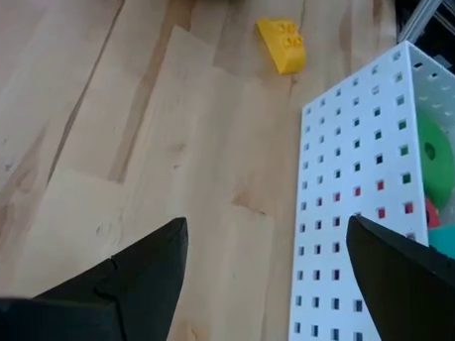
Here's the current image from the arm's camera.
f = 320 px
the yellow block physical width (inches): 1.4
the yellow block estimated length (inches): 2.3
farther from lens, the yellow block or the white perforated tray: yellow block
